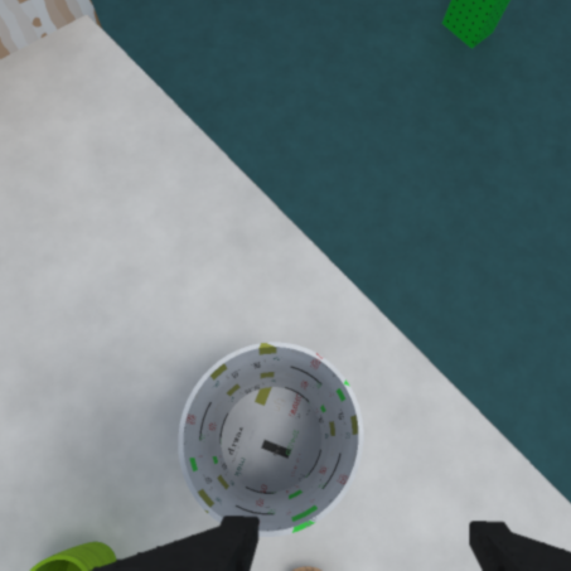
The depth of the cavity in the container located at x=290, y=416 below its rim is 17.4 cm.
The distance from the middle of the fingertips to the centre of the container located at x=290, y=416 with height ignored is 3.9 cm.
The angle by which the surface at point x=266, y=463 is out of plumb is 90°.
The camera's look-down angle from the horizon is 72°.
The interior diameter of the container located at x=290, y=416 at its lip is 10.5 cm.
